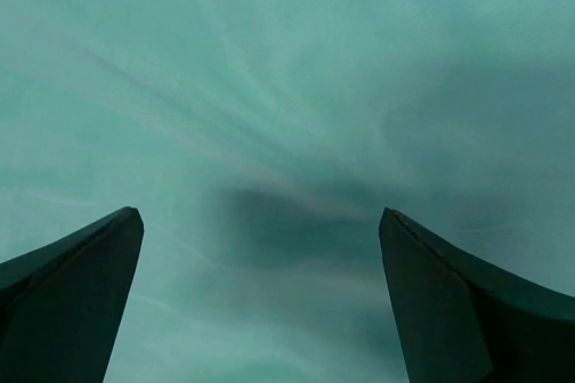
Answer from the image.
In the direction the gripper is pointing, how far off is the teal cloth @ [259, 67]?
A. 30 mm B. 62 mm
B.
